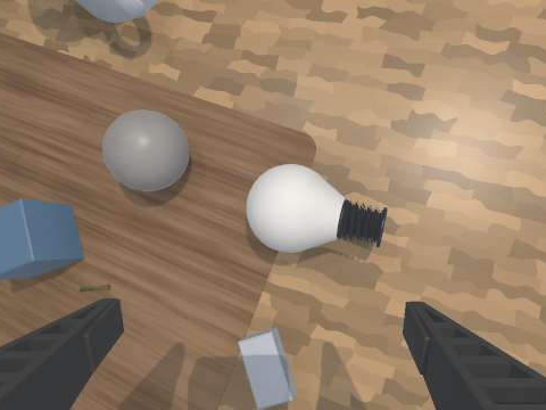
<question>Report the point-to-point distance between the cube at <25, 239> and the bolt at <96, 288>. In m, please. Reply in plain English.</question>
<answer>The bolt at <96, 288> lies at a distance from the cube at <25, 239> of about 0.061 m.</answer>
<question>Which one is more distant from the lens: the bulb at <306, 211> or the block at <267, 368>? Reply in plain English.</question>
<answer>Between the bulb at <306, 211> and the block at <267, 368>, the greater distance from the camera belongs to the block.</answer>
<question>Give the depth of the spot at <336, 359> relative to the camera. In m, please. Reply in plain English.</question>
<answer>The distance from the camera to the spot at <336, 359> comes out to 0.244 m.</answer>
